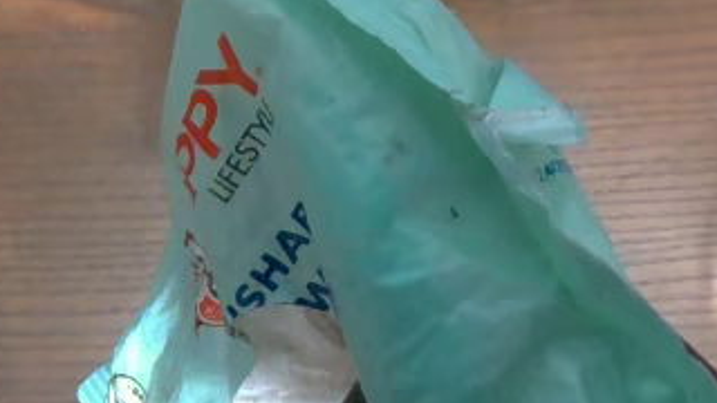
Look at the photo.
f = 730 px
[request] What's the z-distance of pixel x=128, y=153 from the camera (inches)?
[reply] Roughly 7.6 inches.
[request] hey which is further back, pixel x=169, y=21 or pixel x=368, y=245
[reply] I think pixel x=169, y=21.
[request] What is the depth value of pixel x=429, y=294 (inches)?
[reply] Roughly 2.7 inches from the viewpoint.
